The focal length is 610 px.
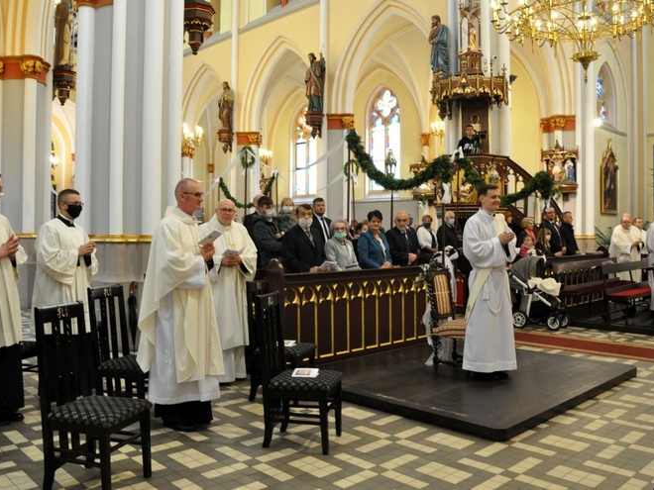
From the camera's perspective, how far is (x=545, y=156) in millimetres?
16665

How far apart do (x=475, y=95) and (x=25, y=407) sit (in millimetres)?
10523

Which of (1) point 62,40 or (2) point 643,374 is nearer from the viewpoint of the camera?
(2) point 643,374

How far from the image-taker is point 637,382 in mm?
5840

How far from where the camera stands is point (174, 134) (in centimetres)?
767

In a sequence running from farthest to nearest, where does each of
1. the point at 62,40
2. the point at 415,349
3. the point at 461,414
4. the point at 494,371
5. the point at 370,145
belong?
1. the point at 370,145
2. the point at 62,40
3. the point at 415,349
4. the point at 494,371
5. the point at 461,414

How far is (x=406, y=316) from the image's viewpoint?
7.33m

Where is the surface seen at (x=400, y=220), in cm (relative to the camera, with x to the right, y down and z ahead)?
(102, -34, 838)

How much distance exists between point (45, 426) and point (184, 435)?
1.24 meters

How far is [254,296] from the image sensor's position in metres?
4.45

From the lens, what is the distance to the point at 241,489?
3365 millimetres

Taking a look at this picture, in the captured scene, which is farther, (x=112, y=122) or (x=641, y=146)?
(x=641, y=146)

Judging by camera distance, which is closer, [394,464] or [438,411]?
[394,464]

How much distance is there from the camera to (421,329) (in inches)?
297

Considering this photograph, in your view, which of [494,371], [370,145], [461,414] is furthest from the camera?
[370,145]

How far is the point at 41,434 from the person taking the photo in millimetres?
4304

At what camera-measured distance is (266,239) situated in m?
6.77

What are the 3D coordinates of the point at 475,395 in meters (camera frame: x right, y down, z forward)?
(1.23, 1.25, 5.04)

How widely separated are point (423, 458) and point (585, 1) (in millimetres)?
7656

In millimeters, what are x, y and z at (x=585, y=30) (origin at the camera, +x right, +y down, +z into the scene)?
(4062, -3383, 9548)

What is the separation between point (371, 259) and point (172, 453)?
13.5 feet

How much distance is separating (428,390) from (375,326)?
177 centimetres

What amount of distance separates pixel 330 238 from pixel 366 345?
1.40 m
